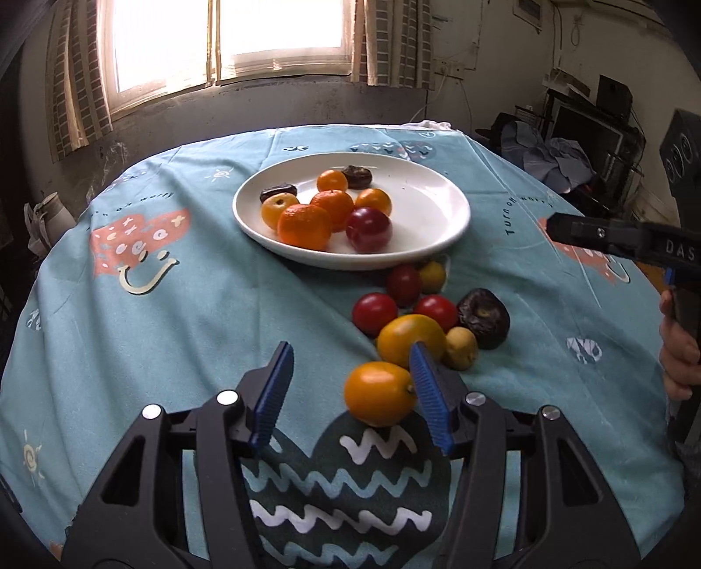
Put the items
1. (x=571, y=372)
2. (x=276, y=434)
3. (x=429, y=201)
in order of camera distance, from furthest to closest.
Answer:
1. (x=429, y=201)
2. (x=571, y=372)
3. (x=276, y=434)

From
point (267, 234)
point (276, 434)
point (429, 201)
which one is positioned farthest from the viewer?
point (429, 201)

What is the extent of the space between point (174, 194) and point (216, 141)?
323mm

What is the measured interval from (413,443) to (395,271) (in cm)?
12.3

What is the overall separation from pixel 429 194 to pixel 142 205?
405 millimetres

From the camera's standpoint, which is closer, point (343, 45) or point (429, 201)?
point (429, 201)

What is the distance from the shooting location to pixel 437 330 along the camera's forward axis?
0.158 metres

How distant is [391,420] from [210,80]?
43.91 inches

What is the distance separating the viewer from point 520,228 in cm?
28.9

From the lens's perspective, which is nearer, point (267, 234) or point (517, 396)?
point (517, 396)

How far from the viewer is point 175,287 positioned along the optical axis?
0.202 metres

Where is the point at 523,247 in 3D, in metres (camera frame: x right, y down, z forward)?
(0.200, -0.035, 0.265)

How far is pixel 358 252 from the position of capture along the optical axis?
0.238 meters

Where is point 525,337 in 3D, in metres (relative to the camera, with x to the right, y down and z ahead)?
(0.142, 0.049, 0.182)

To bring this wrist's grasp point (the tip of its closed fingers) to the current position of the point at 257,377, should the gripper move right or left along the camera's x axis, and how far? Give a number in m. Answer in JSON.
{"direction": "left", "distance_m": 0.034}

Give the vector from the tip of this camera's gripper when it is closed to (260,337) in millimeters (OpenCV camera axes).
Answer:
(-64, 8, 49)

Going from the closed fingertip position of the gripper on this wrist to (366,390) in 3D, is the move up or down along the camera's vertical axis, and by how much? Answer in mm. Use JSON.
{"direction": "down", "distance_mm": 22}

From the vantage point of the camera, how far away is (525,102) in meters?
1.020

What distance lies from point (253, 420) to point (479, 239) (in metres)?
0.280

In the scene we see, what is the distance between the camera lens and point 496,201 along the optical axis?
1.091 ft

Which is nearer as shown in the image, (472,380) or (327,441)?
(327,441)

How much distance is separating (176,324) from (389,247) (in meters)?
0.196

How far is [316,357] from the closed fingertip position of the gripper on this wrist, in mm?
51

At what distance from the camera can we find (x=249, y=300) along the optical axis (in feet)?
0.659

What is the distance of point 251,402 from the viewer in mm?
76

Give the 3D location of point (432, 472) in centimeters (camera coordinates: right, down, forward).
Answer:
(4.5, 10.9, 11.6)

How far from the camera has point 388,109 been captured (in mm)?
1018
